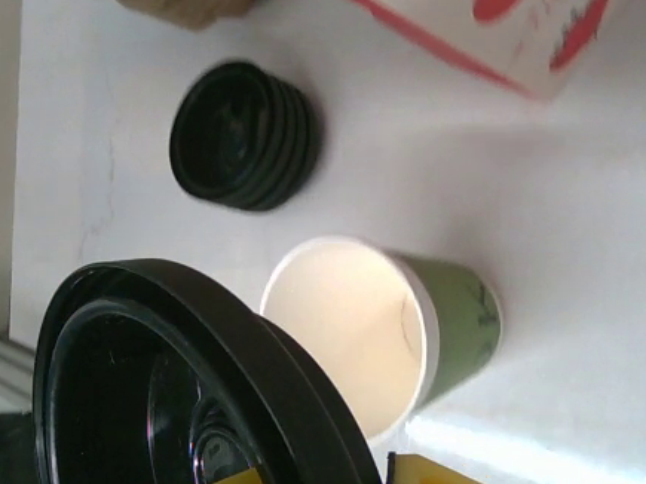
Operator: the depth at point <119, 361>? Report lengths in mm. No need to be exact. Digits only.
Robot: 116
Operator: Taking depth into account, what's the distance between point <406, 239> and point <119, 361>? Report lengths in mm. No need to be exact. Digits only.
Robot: 247
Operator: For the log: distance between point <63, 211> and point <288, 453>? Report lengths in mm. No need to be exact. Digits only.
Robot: 600
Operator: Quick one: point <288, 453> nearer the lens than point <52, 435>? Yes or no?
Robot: yes
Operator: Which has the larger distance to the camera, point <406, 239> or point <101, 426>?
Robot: point <406, 239>
